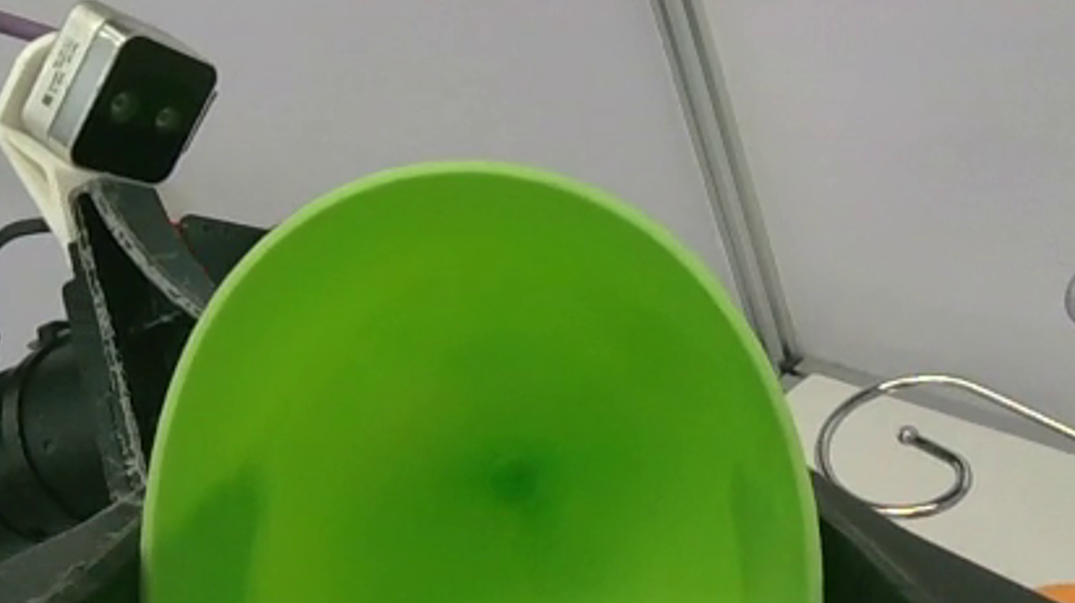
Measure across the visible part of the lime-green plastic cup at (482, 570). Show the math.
Real size ≈ 7.0 cm
Endpoints: (144, 570), (817, 570)
Size in pixels = 817 − 144 = 673 px
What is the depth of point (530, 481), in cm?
14.6
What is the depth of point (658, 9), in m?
0.844
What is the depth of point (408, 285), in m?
0.120
